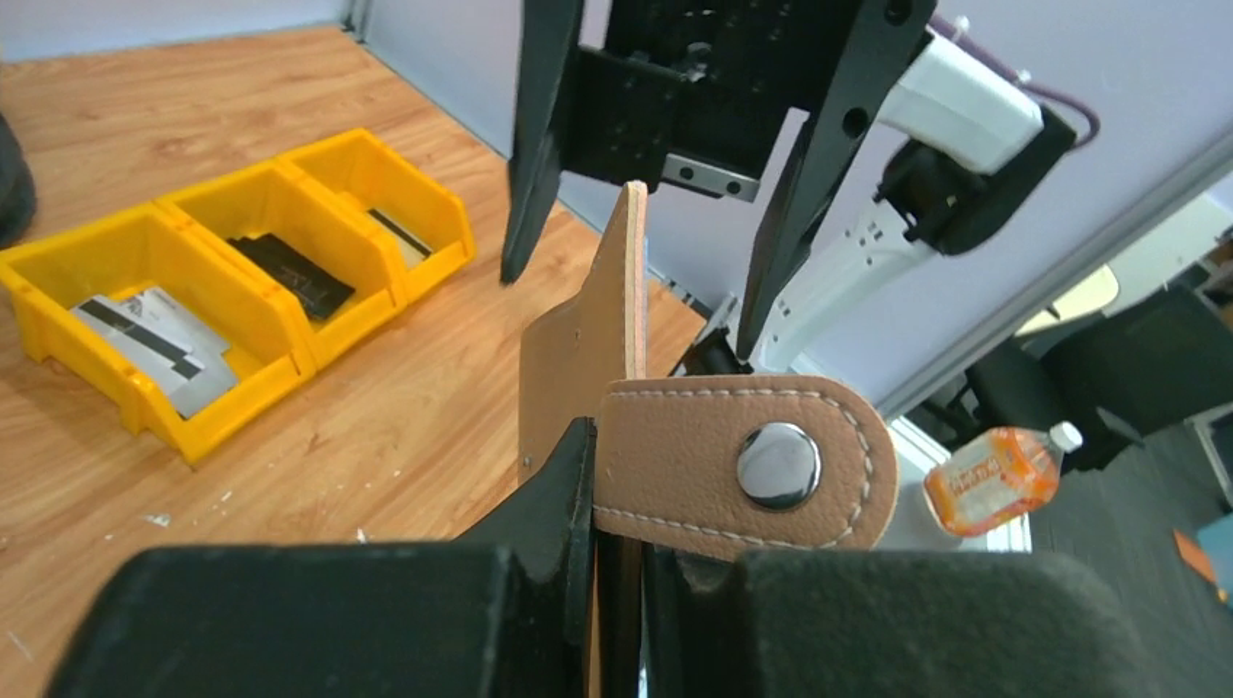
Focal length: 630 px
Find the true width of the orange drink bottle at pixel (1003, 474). Roughly 11 cm
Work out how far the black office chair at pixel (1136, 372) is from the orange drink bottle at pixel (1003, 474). Roughly 193 cm
